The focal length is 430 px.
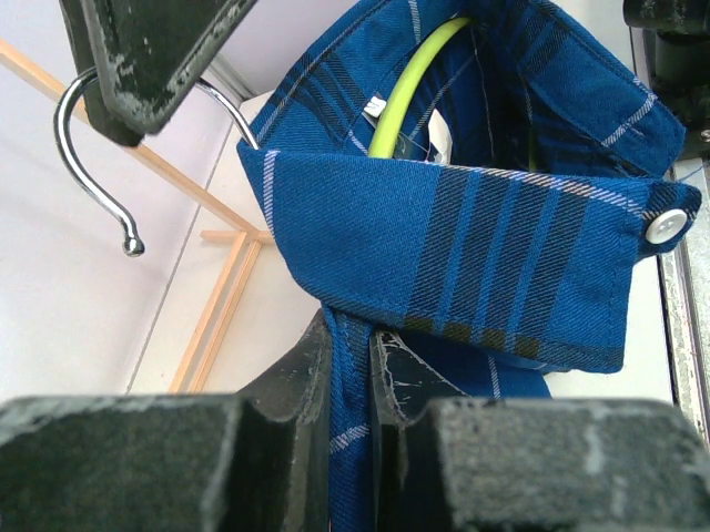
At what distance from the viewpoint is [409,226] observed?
0.371 feet

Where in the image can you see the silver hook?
(81, 174)

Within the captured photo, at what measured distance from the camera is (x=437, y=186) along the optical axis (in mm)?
111

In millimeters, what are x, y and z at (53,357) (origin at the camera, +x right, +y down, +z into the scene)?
(-444, 132, 623)

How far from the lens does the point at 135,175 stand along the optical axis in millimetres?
751

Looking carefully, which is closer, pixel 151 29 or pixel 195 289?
pixel 151 29

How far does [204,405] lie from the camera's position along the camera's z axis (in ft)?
0.112

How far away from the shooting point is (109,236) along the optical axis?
0.704m

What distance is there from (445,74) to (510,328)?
0.146 m

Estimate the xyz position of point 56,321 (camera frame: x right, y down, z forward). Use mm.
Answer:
(-445, 81, 629)

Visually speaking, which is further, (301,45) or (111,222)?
(301,45)

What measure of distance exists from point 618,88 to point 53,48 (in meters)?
0.788

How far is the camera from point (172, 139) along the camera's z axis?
822 mm

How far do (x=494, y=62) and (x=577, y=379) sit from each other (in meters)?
0.270

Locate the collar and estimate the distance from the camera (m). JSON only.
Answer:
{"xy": [466, 255], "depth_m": 0.114}

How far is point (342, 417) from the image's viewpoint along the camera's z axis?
0.359 ft

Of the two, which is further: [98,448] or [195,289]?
[195,289]

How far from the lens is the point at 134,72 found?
0.097m

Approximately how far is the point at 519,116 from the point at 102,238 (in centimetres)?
68.4
